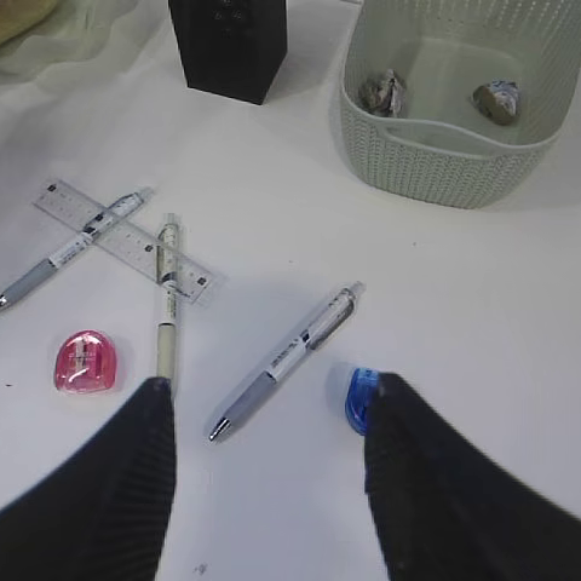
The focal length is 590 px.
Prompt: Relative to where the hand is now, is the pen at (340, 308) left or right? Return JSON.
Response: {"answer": "right"}

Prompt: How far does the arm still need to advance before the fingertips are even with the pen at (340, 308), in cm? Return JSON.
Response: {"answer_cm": 26.5}

